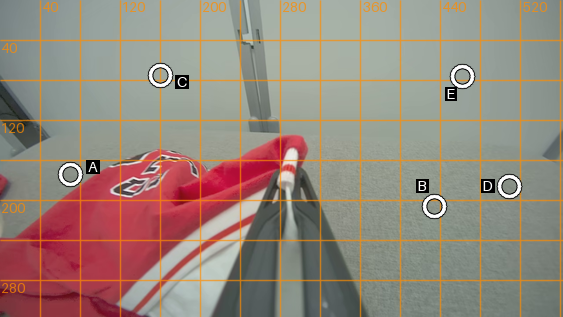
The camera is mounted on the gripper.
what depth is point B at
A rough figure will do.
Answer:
Somewhere near 0.26 meters.
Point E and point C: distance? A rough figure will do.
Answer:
Approximately 0.91 meters.
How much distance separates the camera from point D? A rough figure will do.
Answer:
Depth: 0.28 meters.
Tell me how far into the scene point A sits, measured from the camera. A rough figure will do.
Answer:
About 0.35 meters.
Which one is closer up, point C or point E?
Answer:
Point E is nearer the lens.
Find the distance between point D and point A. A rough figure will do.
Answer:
Close to 0.66 meters.
